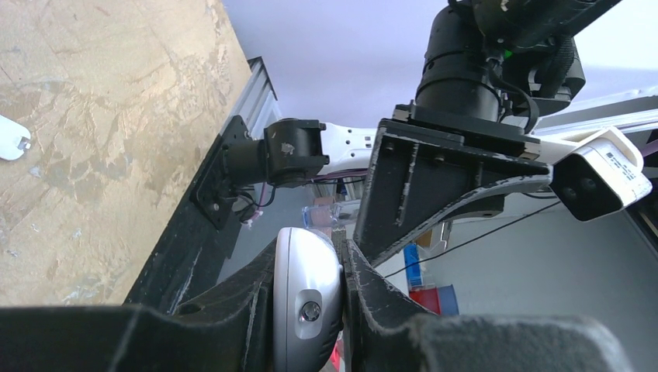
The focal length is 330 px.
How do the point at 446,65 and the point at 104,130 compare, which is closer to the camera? the point at 446,65
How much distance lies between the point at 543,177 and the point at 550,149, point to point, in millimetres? ~26 millimeters
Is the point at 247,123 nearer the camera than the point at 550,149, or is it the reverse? the point at 550,149
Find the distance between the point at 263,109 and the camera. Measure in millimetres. ~671 millimeters
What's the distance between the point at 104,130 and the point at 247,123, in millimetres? ~305 millimeters
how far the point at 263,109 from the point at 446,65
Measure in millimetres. ~502 millimeters
